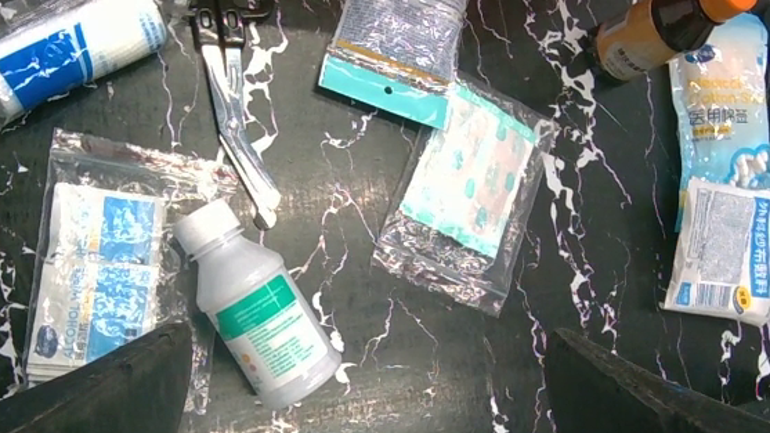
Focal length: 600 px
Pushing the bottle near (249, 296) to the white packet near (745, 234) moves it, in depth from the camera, farther
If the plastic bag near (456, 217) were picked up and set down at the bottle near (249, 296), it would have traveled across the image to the left.
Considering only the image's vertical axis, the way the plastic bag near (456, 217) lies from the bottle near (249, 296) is up.
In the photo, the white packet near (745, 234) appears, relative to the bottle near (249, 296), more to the right.
